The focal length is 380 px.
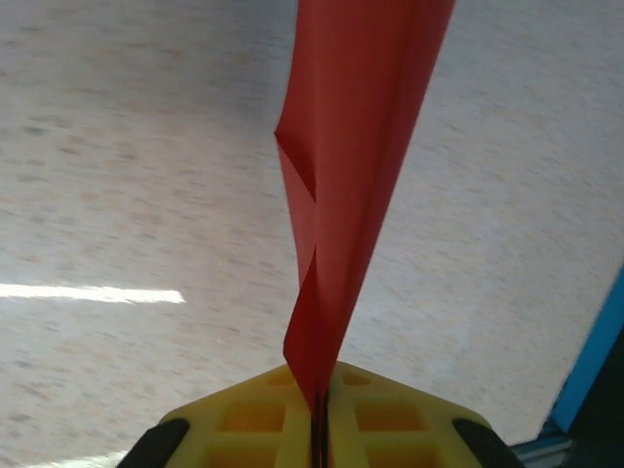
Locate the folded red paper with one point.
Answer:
(361, 146)

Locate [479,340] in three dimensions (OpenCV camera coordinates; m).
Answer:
(0.138, 0.086, 0.316)

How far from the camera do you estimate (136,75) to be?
149mm

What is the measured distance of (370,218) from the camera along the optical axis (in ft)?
0.184

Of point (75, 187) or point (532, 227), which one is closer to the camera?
point (75, 187)

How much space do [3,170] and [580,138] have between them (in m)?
0.352

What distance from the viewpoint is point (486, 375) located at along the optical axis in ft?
1.115

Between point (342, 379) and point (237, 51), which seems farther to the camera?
point (237, 51)

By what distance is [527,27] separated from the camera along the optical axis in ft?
0.743

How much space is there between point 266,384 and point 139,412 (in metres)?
0.163

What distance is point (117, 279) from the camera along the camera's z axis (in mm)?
173

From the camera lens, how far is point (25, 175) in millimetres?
145

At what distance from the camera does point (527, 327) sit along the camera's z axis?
34.4cm

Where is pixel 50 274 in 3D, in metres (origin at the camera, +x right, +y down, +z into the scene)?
(-0.111, 0.015, 0.160)

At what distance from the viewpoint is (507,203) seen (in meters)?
0.273

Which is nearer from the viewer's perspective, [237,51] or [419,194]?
[237,51]

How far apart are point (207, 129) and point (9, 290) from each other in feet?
0.345

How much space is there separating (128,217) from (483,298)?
259 millimetres
